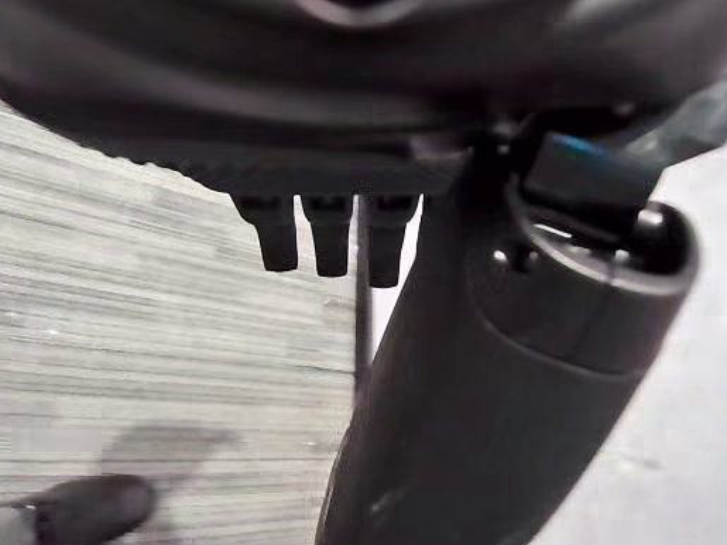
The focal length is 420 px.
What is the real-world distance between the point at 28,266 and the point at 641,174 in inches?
26.28

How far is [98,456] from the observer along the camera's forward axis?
0.504m

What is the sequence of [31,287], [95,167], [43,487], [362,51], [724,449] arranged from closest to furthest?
1. [362,51]
2. [724,449]
3. [43,487]
4. [31,287]
5. [95,167]

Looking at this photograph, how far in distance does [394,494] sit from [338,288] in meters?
0.701

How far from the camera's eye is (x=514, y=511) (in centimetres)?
7.1

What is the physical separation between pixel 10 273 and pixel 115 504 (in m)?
0.306

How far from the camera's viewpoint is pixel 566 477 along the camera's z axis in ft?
0.218

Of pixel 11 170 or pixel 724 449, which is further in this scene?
pixel 11 170

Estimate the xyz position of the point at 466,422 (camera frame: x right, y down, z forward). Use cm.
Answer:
(1.7, 2.5, 7.0)

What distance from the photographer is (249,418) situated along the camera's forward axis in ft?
1.996

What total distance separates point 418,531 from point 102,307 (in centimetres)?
60.0

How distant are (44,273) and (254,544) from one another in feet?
1.452

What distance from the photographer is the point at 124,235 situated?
617 millimetres

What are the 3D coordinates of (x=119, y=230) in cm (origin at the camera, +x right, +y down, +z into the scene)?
(-34.8, -5.9, 61.5)

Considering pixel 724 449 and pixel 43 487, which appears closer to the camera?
pixel 724 449

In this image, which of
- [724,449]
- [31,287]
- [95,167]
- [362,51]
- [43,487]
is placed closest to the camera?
[362,51]

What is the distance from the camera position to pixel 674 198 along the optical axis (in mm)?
356

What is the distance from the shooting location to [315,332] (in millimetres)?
720

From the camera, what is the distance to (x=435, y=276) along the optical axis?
0.070 meters

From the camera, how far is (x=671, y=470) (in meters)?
0.311

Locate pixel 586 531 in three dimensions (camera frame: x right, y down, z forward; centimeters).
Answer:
(19.2, 22.3, 35.3)

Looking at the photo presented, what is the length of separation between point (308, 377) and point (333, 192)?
0.637 metres
